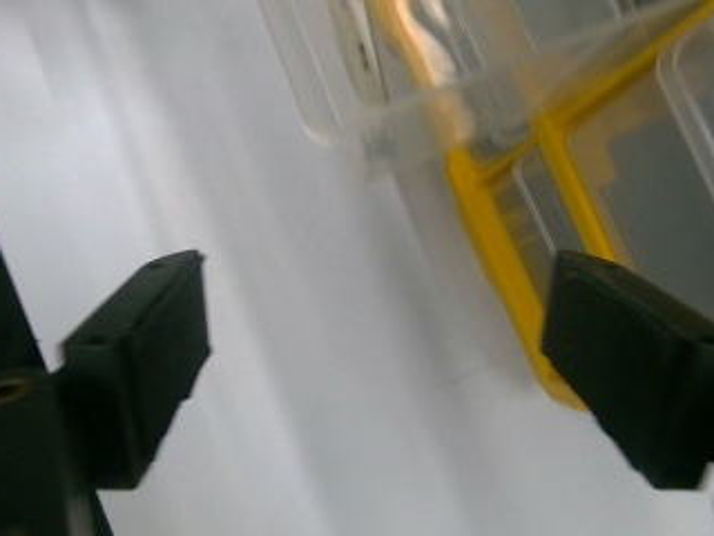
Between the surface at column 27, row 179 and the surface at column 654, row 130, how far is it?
33.0 centimeters

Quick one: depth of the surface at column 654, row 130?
15.6 centimeters

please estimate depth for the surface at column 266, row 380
29.9 centimeters

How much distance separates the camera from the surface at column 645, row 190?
16.9 centimeters

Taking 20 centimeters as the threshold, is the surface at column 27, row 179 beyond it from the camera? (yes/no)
Yes

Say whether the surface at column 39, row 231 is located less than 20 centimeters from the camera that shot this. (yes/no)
No

